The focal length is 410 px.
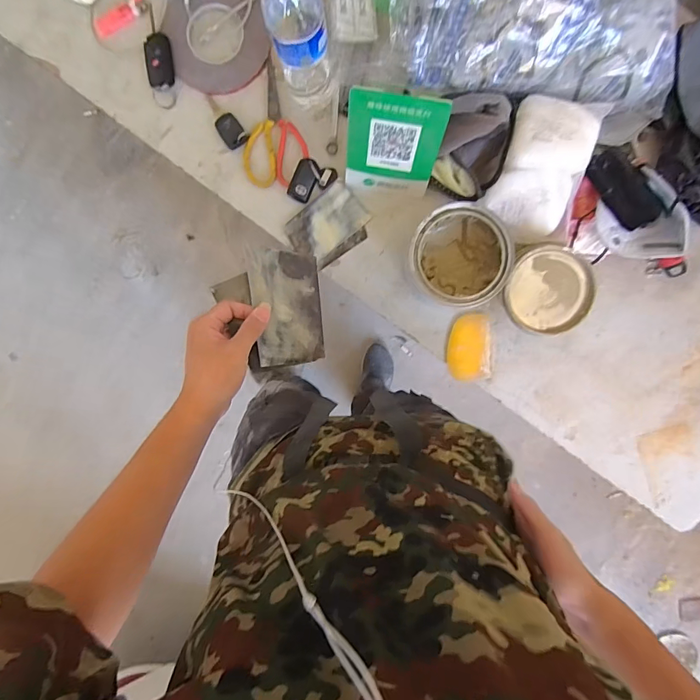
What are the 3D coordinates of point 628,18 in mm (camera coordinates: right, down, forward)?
(312, -372, 463)

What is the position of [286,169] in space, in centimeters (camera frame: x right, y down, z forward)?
(-9.3, -26.1, 59.8)

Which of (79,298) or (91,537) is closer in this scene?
(91,537)

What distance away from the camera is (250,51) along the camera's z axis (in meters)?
0.584

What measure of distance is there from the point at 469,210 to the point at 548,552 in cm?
40.1

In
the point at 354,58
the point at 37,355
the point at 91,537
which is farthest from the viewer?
the point at 37,355

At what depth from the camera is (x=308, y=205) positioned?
1.949 ft

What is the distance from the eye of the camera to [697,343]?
0.599 meters

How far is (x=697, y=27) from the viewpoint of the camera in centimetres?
49.4

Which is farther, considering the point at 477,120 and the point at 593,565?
the point at 593,565

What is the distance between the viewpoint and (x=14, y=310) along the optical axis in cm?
127.7

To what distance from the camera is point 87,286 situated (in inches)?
50.98

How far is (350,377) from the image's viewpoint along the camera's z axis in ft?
4.347

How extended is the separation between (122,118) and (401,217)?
42.2 centimetres

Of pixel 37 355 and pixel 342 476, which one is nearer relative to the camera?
pixel 342 476

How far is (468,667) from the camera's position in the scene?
0.706 feet

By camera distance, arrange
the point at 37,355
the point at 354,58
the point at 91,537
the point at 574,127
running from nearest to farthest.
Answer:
the point at 91,537, the point at 574,127, the point at 354,58, the point at 37,355

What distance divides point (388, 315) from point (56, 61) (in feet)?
1.960

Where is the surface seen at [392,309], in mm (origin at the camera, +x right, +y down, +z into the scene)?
(63, -60, 610)

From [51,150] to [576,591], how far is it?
161.8 cm

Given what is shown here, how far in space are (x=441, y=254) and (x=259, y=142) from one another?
306 mm

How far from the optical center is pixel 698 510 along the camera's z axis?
61.9 cm

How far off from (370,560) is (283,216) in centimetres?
47.4
